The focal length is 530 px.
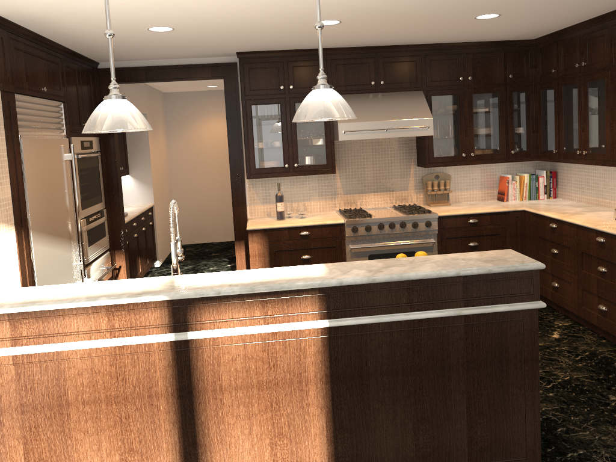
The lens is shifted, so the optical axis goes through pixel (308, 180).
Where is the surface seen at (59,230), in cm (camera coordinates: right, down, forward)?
(-191, 38, 408)

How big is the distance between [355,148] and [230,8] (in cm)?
256

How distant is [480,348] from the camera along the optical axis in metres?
2.48

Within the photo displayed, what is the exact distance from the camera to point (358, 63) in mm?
5321

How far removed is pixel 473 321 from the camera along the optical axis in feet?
8.06

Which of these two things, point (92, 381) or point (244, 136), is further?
point (244, 136)

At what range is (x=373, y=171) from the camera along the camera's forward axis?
5.73 meters

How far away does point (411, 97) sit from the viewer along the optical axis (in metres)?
5.33

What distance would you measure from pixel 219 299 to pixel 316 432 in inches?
30.3

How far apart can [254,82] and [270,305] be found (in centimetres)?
328

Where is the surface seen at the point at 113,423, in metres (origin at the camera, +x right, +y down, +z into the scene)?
(-0.86, 1.07, 2.35)

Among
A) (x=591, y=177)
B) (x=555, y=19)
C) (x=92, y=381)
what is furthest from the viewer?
(x=591, y=177)

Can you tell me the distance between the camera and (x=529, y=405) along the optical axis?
2.52m

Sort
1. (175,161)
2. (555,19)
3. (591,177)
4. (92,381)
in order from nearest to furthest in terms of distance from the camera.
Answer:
1. (92,381)
2. (555,19)
3. (591,177)
4. (175,161)

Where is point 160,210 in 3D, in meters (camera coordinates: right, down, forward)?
(-2.20, 0.44, 7.95)

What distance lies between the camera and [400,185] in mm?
5764

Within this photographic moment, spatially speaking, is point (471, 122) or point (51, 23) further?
point (471, 122)

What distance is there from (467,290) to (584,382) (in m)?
1.76

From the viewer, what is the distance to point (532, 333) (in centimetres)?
249

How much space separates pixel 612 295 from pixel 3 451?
4032 mm

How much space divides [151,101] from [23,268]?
4.67 m

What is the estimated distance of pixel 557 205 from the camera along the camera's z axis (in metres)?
5.27

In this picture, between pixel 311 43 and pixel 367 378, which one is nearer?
pixel 367 378
